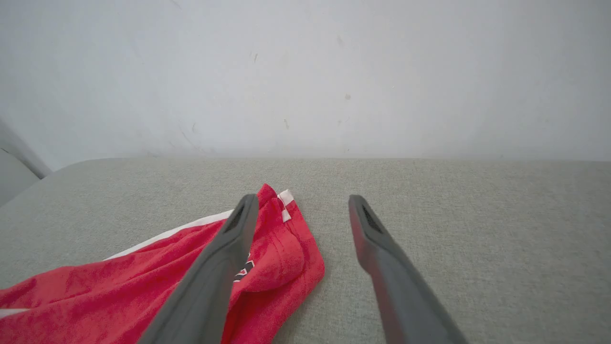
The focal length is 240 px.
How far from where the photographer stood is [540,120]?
0.363 meters

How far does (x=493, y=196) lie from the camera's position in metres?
0.217

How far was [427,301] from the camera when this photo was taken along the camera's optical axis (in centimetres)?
6.0

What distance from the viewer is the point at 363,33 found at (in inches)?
13.60

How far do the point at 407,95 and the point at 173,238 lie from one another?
0.395m

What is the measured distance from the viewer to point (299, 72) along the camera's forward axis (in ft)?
1.325

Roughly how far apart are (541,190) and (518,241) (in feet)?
0.252

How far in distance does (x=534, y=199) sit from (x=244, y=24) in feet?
1.458

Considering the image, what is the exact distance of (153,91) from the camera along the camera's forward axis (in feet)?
1.632

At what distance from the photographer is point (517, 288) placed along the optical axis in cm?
15.0

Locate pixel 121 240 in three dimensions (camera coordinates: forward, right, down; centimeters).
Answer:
(25.4, -20.5, 5.7)

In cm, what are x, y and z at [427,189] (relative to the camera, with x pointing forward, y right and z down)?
(24.0, 12.5, 0.0)

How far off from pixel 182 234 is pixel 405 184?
237mm

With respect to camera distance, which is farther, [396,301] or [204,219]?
[204,219]

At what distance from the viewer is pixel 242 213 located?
0.309 ft

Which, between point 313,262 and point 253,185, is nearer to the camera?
point 313,262

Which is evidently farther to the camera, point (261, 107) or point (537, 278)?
point (261, 107)

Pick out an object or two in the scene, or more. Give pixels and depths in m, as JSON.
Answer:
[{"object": "pale wall", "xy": [305, 71], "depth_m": 0.399}]
